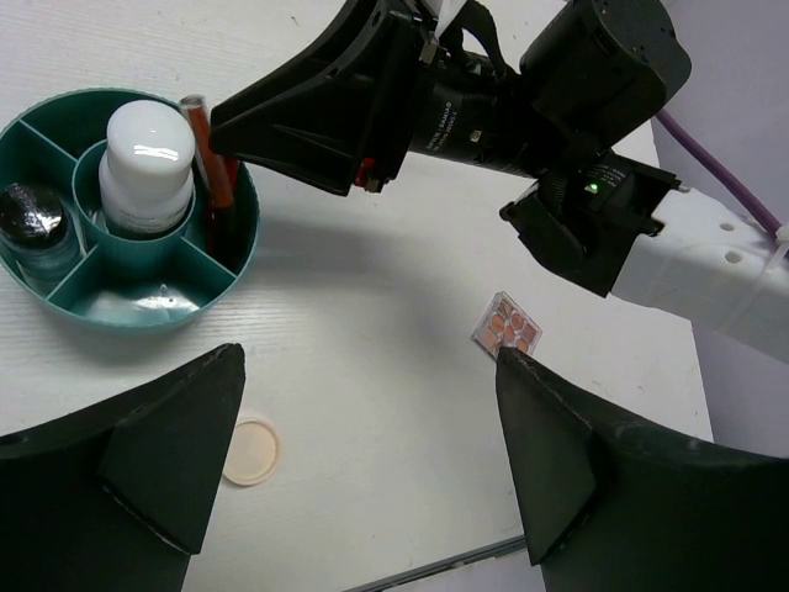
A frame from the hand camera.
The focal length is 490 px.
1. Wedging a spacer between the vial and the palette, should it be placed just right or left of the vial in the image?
right
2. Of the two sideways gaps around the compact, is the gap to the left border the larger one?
no
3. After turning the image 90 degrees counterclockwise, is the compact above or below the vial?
above
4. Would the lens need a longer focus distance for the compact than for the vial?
yes
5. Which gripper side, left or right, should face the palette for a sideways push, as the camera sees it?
right
